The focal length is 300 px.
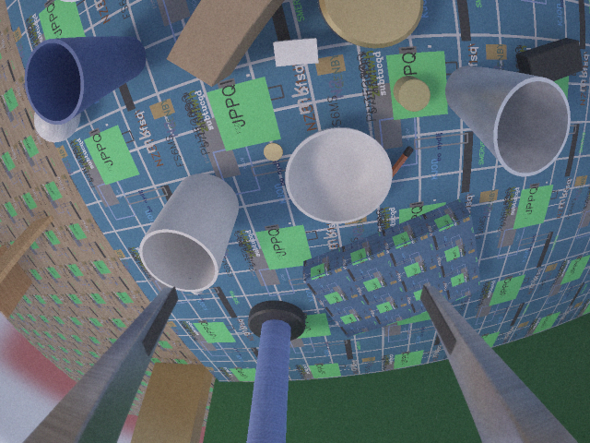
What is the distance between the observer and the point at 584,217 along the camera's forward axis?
0.326 meters

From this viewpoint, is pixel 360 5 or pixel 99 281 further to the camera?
pixel 99 281

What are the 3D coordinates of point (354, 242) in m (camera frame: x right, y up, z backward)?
(0.073, -0.025, -0.367)

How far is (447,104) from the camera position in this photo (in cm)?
26.2

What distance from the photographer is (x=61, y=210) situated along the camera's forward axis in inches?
59.43

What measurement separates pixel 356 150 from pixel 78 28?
329mm

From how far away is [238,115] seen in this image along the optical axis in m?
0.281

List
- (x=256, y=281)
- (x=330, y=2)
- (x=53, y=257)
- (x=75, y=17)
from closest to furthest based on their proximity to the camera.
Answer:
(x=330, y=2)
(x=75, y=17)
(x=256, y=281)
(x=53, y=257)

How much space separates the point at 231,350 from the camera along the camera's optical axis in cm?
53.7

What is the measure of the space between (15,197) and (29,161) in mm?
411

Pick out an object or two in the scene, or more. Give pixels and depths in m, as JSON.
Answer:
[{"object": "cup", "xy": [521, 119], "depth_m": 0.206}, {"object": "coin", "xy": [273, 151], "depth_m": 0.301}, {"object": "bowl", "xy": [338, 175], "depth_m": 0.312}, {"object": "mug", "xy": [197, 220], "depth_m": 0.258}, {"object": "cylinder", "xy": [411, 93], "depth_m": 0.240}, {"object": "box", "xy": [220, 36], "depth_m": 0.183}]

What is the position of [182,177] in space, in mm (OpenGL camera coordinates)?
(-126, 49, -324)

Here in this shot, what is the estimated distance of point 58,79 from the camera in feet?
0.592

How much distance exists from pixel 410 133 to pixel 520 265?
12.09 inches

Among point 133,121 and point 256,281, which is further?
point 256,281

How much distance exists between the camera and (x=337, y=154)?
298mm

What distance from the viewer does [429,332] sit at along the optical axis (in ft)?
1.597

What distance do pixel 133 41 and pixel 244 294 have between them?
14.08 inches
